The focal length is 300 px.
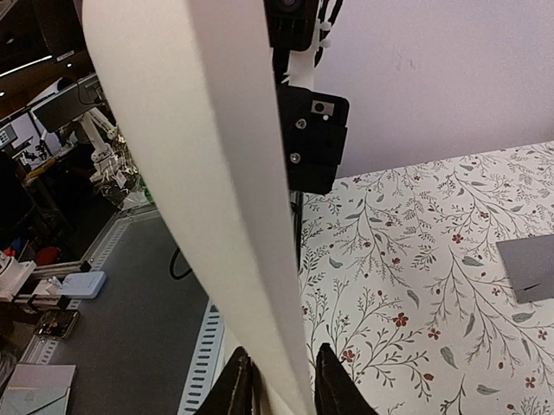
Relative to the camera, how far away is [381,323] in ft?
1.063

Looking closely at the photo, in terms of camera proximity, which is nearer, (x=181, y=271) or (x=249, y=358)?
(x=249, y=358)

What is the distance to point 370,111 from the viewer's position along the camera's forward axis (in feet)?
1.891

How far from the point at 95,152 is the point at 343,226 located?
107.5 centimetres

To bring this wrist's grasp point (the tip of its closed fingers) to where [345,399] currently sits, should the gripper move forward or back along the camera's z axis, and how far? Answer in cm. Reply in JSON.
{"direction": "back", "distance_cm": 3.3}

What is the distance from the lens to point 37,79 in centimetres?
308.6

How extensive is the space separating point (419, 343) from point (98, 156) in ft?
4.123

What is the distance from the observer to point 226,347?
1.165 ft

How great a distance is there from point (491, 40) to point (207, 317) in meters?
0.756

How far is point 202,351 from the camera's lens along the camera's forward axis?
359 millimetres

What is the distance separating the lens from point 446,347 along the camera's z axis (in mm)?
268

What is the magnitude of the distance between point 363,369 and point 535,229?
33.9 cm

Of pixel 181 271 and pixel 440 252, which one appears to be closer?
pixel 440 252

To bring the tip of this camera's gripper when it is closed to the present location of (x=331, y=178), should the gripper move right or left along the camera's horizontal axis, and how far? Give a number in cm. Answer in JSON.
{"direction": "right", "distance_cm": 3.5}

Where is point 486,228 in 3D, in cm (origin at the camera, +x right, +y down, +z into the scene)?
(32.1, 3.6, 37.7)

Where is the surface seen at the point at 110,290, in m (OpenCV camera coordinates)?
(-0.344, 0.174, 0.524)

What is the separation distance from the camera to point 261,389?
0.078 m

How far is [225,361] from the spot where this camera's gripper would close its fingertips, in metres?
0.291

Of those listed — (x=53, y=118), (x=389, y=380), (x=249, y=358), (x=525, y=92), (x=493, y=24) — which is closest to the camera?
(x=249, y=358)

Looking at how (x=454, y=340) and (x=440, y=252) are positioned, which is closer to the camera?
(x=454, y=340)

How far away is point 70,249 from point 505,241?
3248mm

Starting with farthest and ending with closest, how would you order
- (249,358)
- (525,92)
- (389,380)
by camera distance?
1. (525,92)
2. (389,380)
3. (249,358)

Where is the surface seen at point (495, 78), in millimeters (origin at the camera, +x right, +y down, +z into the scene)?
(478, -280, 485)

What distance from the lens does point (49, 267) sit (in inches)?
25.25

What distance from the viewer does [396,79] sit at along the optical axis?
529 mm

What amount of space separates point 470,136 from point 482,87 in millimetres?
118

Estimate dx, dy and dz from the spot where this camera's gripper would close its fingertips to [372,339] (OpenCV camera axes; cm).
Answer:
(11.0, 10.5, 21.8)
